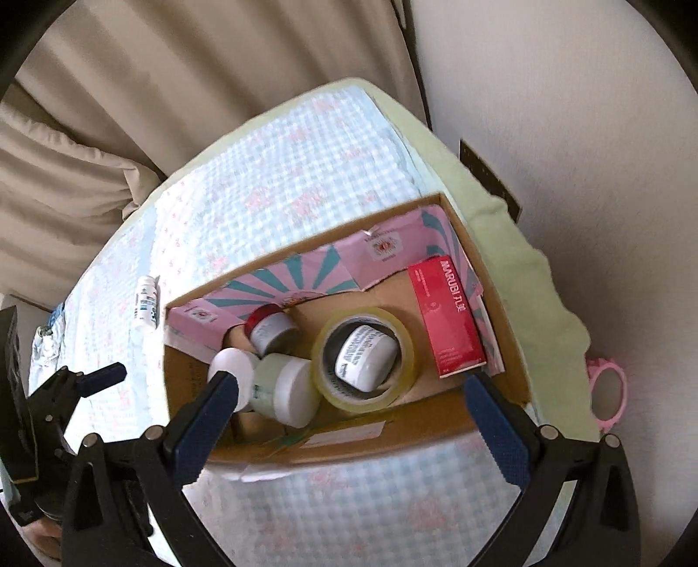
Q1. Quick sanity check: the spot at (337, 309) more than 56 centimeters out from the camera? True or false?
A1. False

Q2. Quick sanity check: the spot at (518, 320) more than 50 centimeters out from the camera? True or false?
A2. False

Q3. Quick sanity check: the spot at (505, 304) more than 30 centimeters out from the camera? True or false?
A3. False

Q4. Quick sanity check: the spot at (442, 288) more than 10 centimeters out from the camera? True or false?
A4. True

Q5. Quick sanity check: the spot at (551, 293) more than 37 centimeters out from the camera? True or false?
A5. False

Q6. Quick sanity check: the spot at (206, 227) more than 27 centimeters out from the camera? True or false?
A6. True

